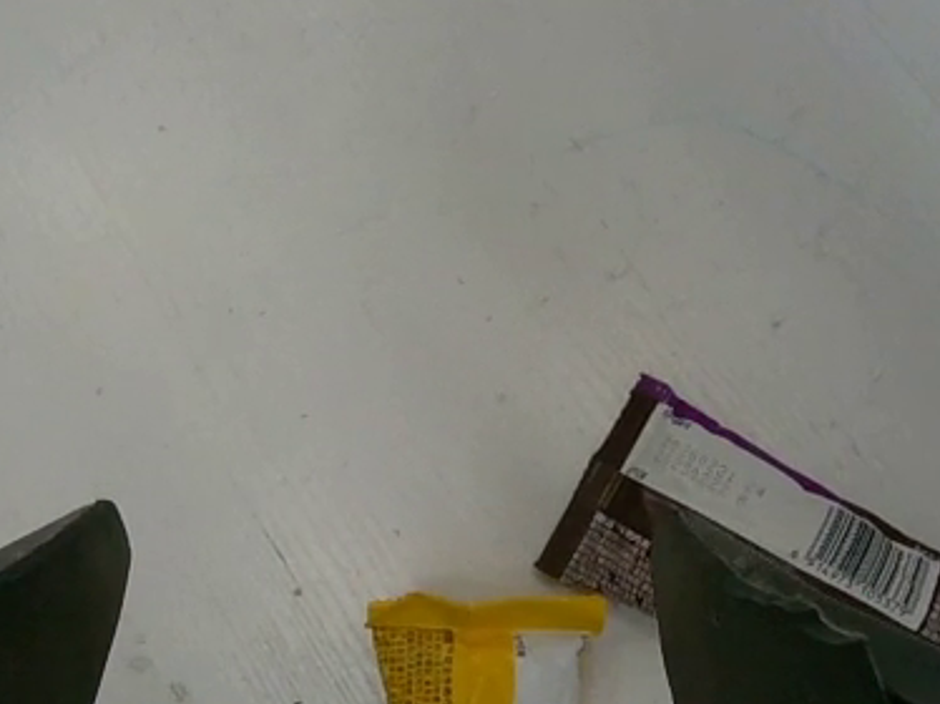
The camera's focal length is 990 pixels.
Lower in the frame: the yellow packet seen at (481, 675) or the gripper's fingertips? The yellow packet seen at (481, 675).
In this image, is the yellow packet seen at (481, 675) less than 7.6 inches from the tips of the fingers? Yes.
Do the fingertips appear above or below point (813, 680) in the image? Above.
